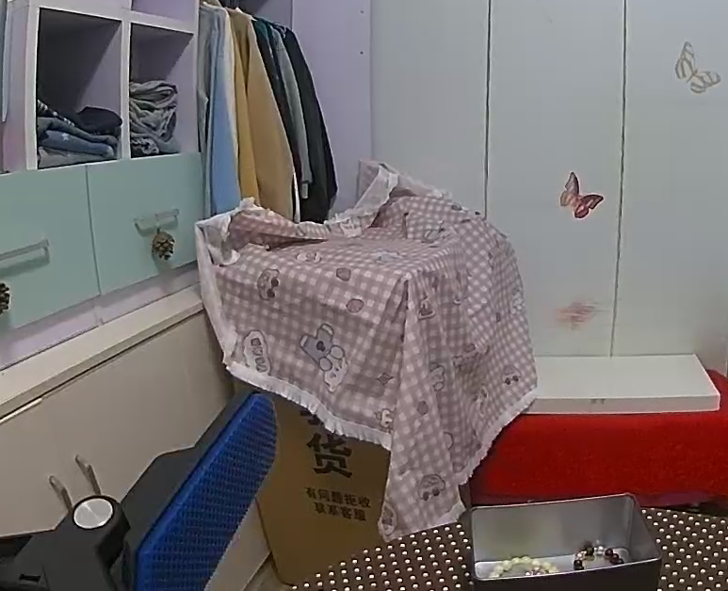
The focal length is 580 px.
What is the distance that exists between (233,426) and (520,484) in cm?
154.9

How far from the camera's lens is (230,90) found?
1275 mm

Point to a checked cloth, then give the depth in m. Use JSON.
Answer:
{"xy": [380, 314], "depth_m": 1.037}

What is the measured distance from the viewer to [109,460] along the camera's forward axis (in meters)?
0.912

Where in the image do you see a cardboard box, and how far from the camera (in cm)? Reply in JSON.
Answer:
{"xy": [317, 494], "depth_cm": 126.7}

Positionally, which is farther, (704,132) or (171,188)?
(704,132)

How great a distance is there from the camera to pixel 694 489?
1.361 metres

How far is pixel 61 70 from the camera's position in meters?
1.068

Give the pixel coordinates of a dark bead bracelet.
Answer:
(598,552)

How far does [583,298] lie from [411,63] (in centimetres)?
89.1

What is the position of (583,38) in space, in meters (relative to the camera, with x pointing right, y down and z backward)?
(0.609, -0.742, -1.472)

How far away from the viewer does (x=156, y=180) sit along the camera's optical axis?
115.5 cm

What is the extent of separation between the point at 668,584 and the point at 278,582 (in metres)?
1.213

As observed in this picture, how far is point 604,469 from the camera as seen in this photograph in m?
1.425

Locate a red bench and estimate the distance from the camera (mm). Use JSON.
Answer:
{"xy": [606, 451], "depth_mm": 1409}

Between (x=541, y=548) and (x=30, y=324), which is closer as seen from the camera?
(x=541, y=548)

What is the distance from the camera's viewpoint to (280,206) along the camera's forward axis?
1429 mm

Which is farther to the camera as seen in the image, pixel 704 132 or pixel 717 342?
pixel 717 342

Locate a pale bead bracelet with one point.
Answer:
(524, 567)

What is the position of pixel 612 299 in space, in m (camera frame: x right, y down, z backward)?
(0.747, 0.022, -1.653)

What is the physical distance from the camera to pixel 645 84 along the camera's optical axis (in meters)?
1.447

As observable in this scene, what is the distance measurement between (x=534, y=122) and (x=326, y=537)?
126.1cm
